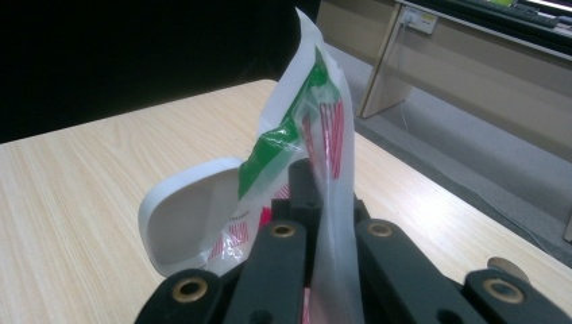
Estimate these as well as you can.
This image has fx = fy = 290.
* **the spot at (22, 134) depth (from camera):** 66.8 centimetres
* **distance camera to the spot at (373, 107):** 187.9 centimetres
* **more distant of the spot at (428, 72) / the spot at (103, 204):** the spot at (428, 72)
